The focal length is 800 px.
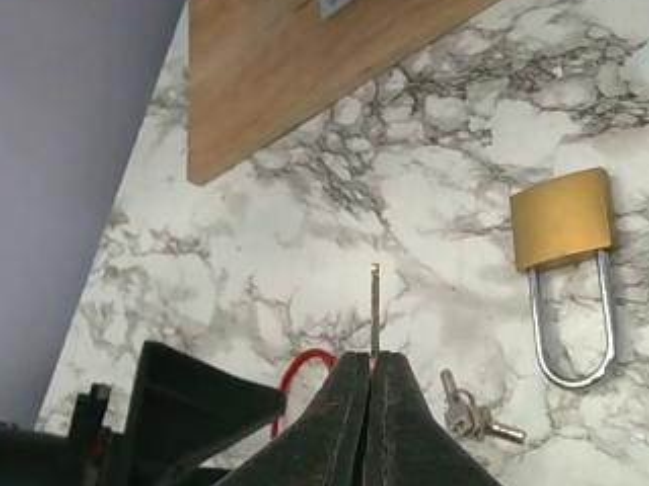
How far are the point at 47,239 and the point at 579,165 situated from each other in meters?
0.570

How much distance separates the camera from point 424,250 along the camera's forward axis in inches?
19.59

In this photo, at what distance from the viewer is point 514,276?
444mm

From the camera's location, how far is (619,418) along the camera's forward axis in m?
0.376

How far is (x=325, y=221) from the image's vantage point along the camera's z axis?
1.878 feet

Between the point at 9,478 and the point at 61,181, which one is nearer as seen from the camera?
the point at 9,478

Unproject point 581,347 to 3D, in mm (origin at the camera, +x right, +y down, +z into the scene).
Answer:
(134, 54, 402)

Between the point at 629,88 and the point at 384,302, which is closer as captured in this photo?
the point at 629,88

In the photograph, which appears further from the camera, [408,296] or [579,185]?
[408,296]

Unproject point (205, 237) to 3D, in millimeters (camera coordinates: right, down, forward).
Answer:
(-96, -4, 673)

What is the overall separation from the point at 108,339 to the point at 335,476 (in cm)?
68.5

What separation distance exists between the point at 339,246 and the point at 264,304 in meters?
0.080

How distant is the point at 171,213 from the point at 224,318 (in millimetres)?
139

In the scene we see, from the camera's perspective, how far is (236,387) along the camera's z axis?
412 millimetres

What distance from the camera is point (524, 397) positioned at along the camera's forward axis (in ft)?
1.370

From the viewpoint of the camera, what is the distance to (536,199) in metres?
0.427

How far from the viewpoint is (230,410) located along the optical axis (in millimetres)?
403

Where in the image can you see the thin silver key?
[374,306]
